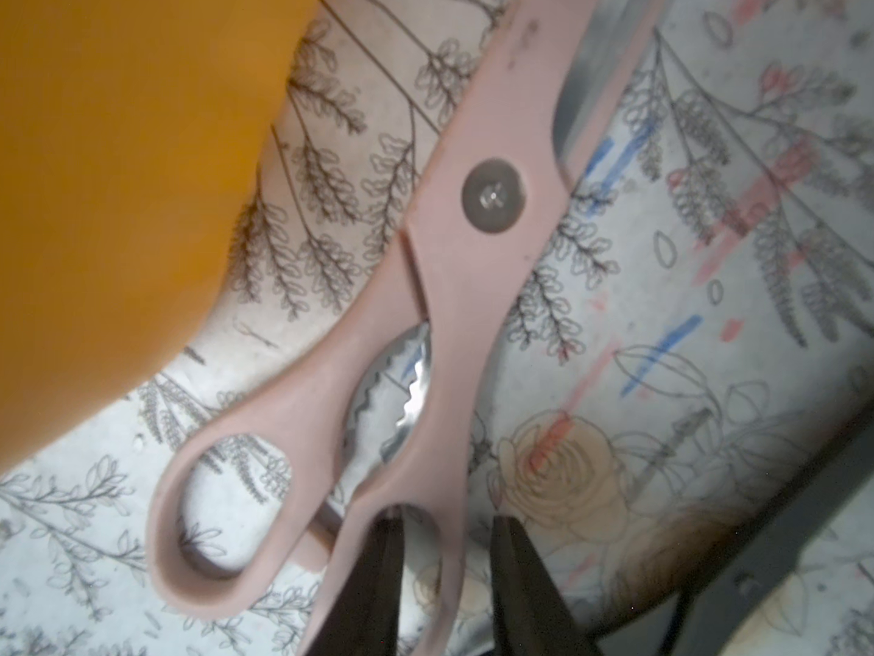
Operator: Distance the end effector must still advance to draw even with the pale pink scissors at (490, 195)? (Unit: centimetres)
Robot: 0.8 centimetres
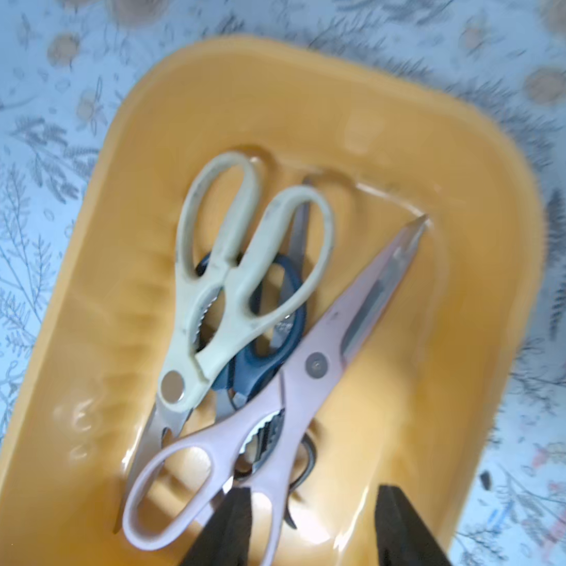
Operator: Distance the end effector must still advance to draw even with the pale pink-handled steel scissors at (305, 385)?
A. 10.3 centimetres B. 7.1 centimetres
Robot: B
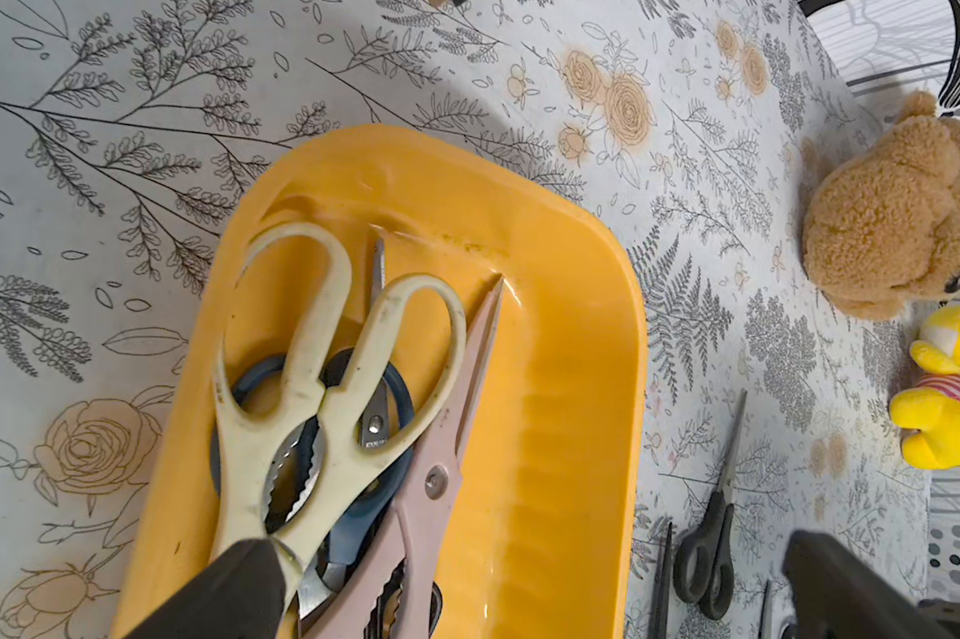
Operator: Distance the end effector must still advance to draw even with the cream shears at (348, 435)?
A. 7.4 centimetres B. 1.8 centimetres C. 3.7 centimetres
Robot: A
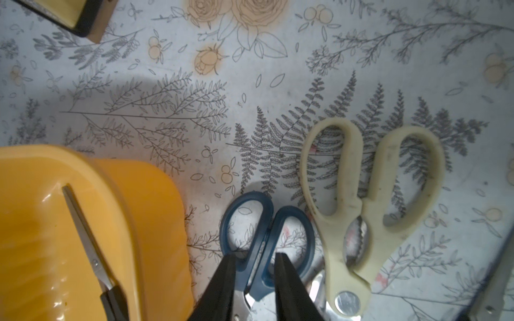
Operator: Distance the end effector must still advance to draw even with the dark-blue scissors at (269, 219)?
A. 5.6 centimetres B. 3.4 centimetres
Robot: B
